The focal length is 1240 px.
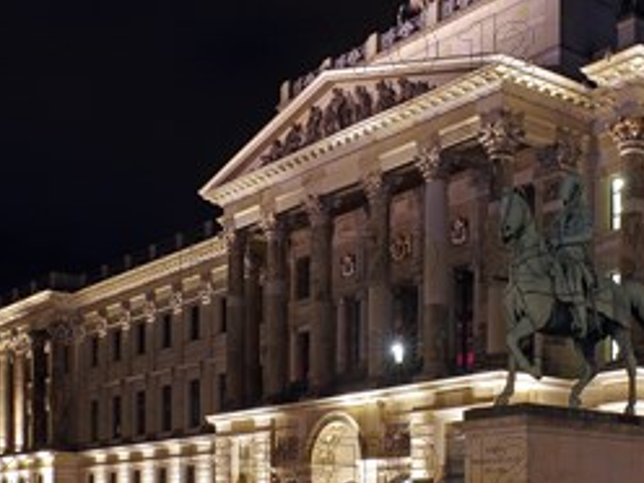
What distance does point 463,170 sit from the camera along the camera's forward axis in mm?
54618

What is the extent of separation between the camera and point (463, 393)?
4754cm

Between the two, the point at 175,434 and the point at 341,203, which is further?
the point at 175,434

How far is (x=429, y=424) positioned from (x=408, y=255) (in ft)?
36.6

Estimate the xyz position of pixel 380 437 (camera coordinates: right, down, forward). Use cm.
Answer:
(246, 828, 5190)

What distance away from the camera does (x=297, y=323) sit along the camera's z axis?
65803mm

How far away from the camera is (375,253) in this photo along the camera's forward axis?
180ft

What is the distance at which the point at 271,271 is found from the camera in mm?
60785

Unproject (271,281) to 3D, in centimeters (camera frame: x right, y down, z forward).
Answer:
(-243, 198, 6066)

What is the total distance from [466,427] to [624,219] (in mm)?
28674

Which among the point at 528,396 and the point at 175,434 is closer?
the point at 528,396

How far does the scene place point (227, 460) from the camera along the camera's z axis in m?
62.0

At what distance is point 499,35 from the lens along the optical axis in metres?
53.9

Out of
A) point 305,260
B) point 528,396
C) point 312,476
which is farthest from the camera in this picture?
point 305,260

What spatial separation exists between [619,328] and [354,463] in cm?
3405

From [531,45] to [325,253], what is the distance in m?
13.4

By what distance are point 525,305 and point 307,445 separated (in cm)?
3474

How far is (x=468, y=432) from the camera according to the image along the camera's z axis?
2117cm

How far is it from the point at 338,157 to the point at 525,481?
3843cm

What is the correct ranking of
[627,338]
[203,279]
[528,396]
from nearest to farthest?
[627,338], [528,396], [203,279]

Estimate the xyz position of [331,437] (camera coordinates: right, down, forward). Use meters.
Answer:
(0.40, 8.77, 55.13)

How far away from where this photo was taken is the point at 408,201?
192 feet
